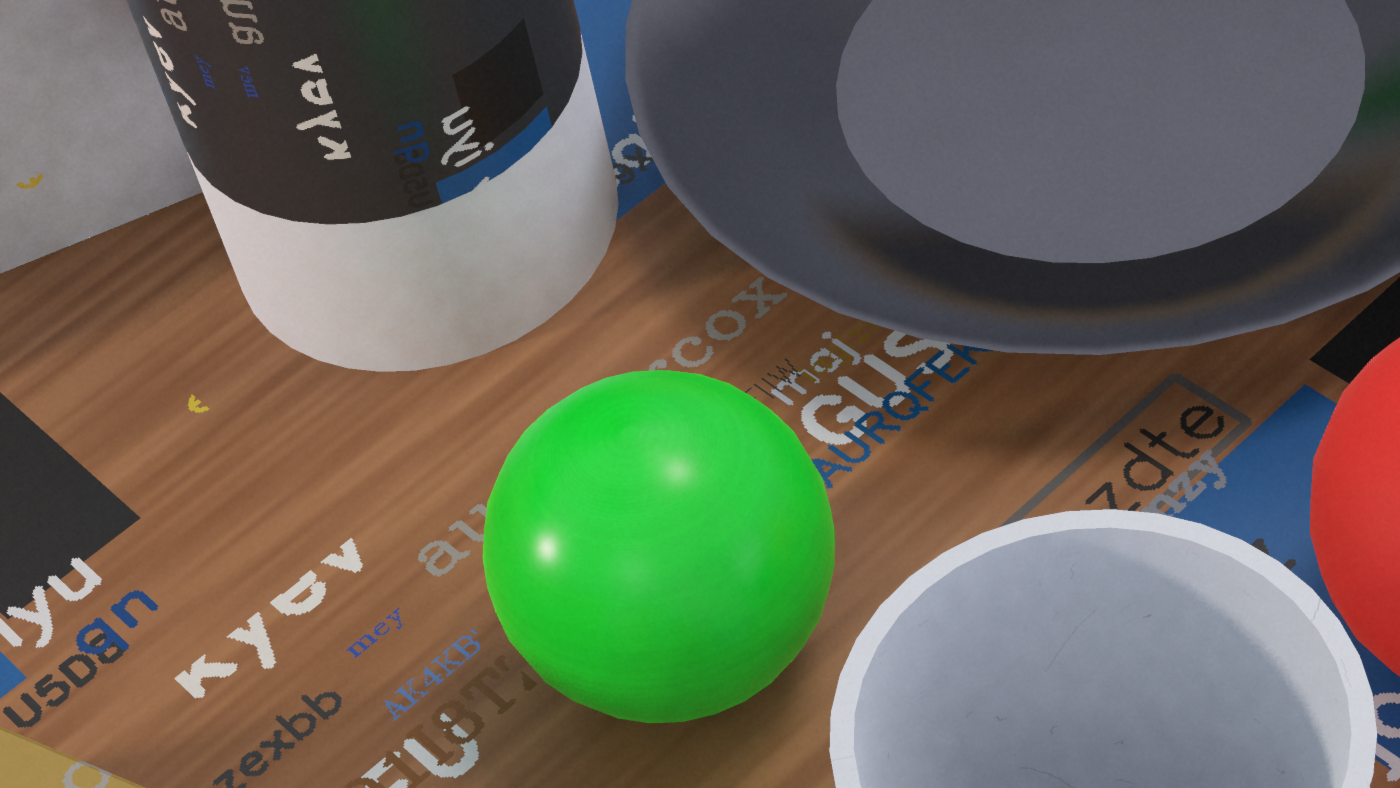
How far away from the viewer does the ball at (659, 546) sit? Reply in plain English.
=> Approximately 42.7 centimeters.
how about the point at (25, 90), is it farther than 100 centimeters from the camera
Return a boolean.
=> false
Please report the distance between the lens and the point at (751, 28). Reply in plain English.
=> That's 55.7 centimeters.
